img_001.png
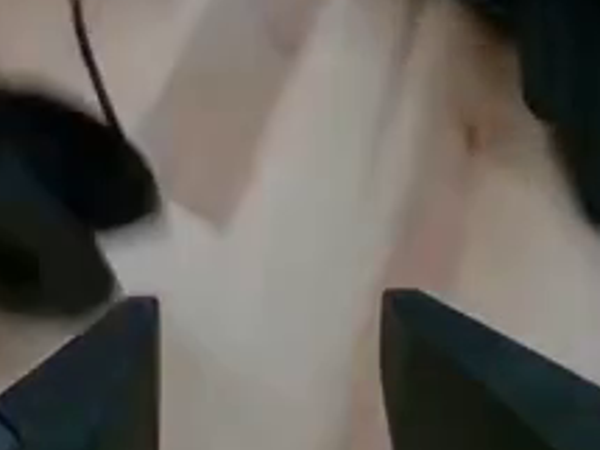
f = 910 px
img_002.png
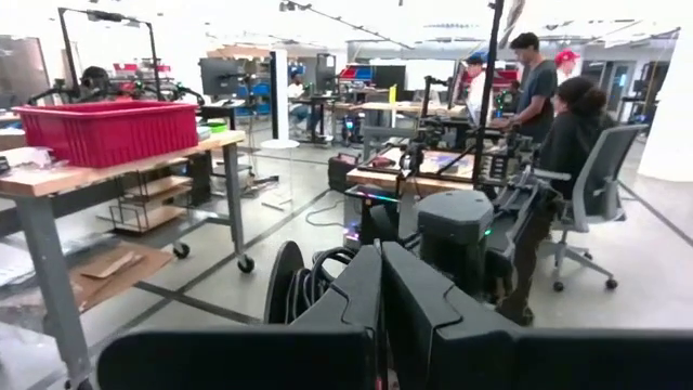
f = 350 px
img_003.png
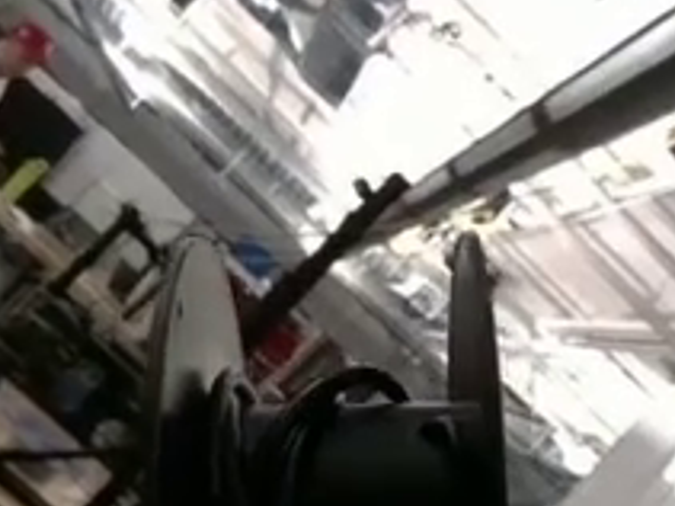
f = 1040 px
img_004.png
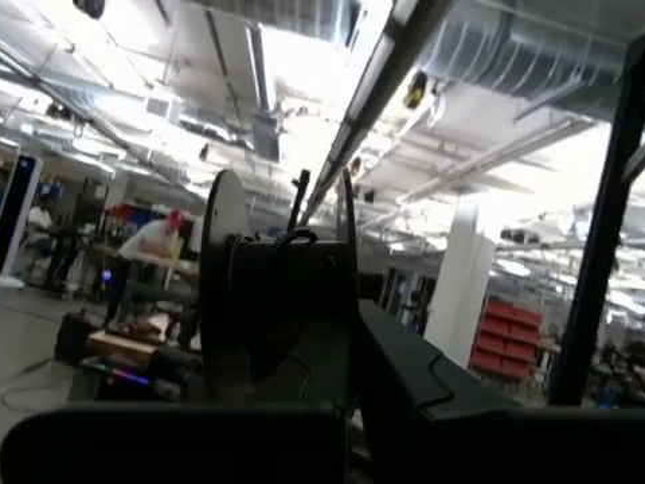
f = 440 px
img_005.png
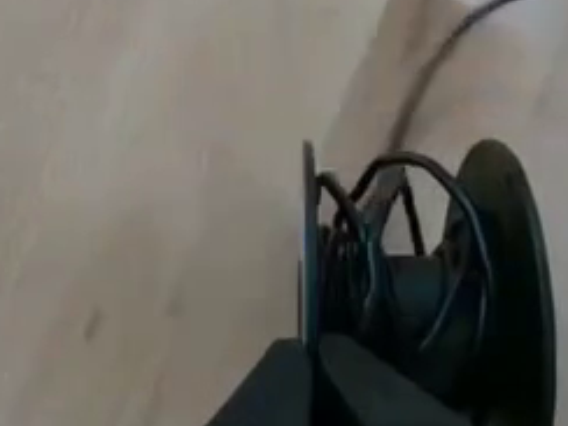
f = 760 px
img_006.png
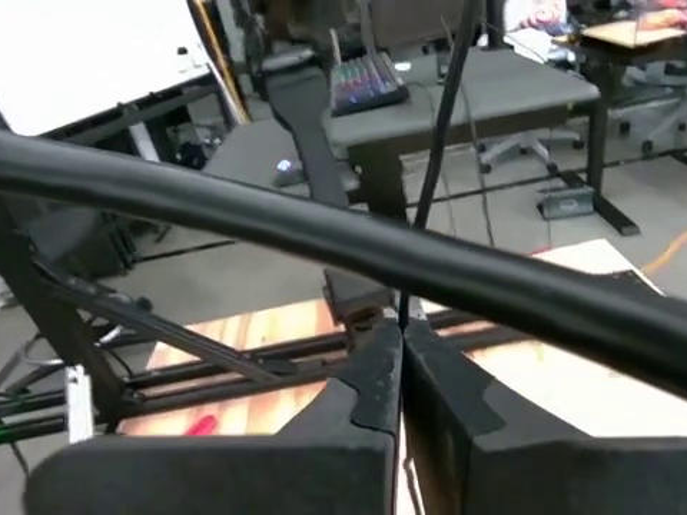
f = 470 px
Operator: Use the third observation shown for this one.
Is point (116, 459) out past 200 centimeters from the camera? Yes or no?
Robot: yes
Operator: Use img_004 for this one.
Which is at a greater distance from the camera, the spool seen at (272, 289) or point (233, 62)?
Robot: point (233, 62)
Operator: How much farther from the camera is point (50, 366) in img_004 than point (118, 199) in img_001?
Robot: 315.4 centimeters
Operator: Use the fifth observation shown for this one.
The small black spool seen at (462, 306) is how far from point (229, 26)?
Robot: approximately 8.5 centimeters
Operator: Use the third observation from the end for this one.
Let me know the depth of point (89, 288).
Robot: approximately 546.7 centimeters
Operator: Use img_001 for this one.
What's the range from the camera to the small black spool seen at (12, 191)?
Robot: approximately 23.0 centimeters
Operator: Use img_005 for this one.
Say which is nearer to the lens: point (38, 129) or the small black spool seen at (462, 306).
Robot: the small black spool seen at (462, 306)
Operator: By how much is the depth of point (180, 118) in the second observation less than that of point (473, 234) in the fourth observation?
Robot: 358.5 centimeters
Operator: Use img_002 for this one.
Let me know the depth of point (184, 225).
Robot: approximately 222.7 centimeters
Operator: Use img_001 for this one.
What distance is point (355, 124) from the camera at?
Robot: approximately 36.1 centimeters
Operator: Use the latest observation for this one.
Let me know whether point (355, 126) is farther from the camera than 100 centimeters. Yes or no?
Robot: no
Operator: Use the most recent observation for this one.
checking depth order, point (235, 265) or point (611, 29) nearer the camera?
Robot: point (611, 29)
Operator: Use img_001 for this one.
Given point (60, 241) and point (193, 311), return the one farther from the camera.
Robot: point (193, 311)
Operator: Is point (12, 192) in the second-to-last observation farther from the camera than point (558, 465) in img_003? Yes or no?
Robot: no
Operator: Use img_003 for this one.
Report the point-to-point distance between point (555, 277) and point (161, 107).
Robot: approximately 223.5 centimeters
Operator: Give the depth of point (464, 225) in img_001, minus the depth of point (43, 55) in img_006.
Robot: -185.0 centimeters
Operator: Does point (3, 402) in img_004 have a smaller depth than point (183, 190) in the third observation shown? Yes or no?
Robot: yes
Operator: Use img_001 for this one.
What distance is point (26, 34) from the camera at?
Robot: approximately 30.8 centimeters
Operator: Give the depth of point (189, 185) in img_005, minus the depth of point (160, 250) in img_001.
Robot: -12.0 centimeters
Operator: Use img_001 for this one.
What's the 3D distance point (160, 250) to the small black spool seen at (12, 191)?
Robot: approximately 7.3 centimeters
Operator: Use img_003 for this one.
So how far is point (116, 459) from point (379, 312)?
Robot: approximately 310.3 centimeters
